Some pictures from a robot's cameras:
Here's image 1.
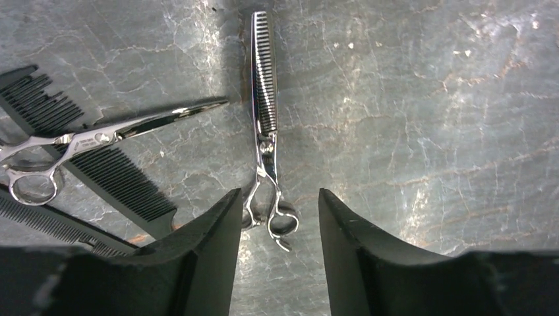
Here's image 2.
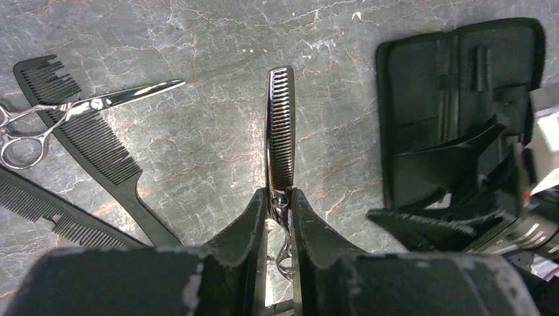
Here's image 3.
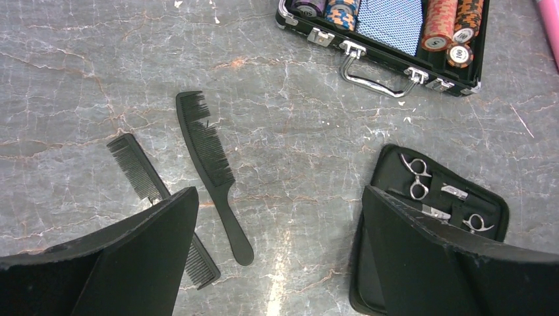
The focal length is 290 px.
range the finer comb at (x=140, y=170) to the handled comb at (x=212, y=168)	0.075 meters
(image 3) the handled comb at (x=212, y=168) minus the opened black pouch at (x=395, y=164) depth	-0.053 meters
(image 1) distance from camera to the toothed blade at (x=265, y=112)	0.151 meters
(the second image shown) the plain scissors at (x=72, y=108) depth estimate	0.221 meters
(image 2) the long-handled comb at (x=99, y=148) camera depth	0.238 meters
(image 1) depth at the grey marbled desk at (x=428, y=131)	0.170 meters
